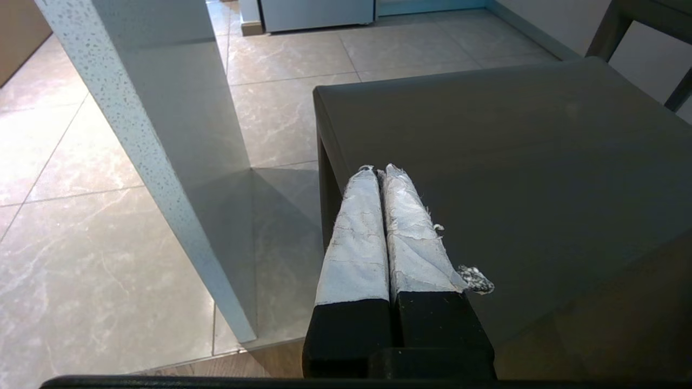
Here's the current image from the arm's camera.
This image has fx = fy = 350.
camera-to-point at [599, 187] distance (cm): 32.7
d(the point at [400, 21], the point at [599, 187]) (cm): 207.1
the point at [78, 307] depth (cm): 85.9
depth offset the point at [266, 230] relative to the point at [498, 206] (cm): 71.8
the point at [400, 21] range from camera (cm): 210.7
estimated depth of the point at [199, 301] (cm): 87.4
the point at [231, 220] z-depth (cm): 73.1
